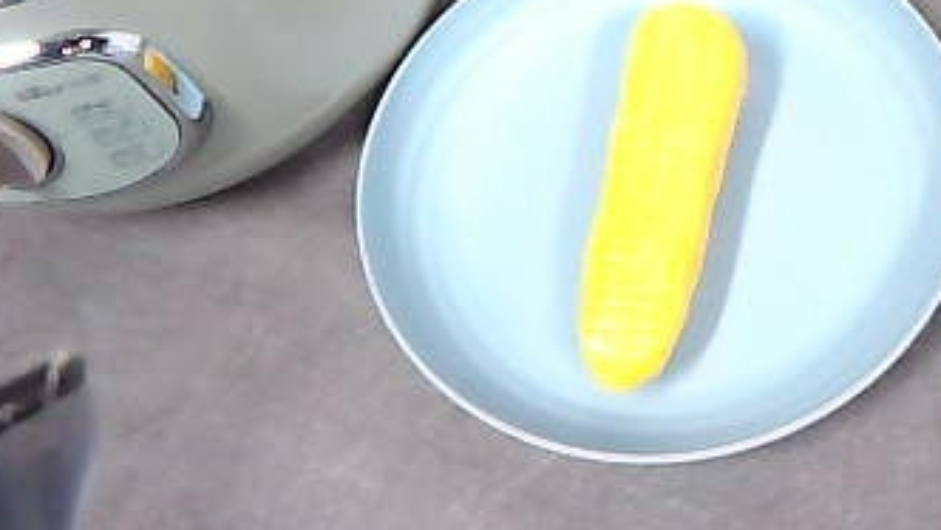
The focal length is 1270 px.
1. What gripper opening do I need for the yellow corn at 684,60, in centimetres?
3.4 cm
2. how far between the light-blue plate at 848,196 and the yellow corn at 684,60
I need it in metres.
0.069 m
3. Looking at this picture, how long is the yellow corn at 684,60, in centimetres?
12.8 cm
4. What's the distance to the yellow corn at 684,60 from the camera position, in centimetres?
40.8 cm
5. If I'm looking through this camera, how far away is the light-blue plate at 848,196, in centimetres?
41.2 cm
